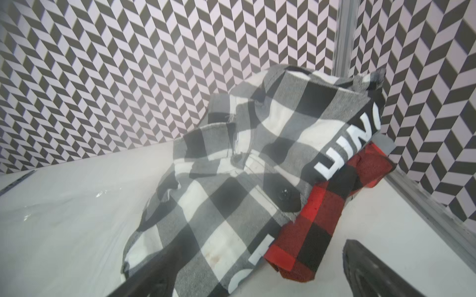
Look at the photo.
The z-distance from the camera to the black-and-white checked shirt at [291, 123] is 22.0 cm.
The TCP must translate sideways to align with the black-and-white checked shirt, by 6.1 cm right.
Looking through the wrist camera, the vertical separation between the gripper's forward line and the black-and-white checked shirt is 2.0 cm up.
